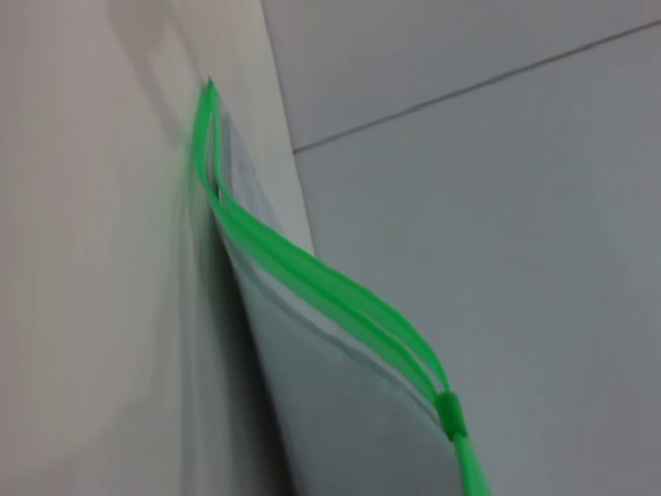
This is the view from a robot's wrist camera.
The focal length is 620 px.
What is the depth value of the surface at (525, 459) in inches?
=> Approximately 15.9 inches
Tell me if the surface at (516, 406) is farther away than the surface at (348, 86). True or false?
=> False
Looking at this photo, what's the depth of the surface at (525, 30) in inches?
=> Approximately 20.1 inches
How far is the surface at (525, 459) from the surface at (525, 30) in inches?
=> Approximately 13.0 inches
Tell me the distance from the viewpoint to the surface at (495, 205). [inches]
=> Approximately 18.2 inches
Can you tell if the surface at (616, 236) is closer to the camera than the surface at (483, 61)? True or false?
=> True
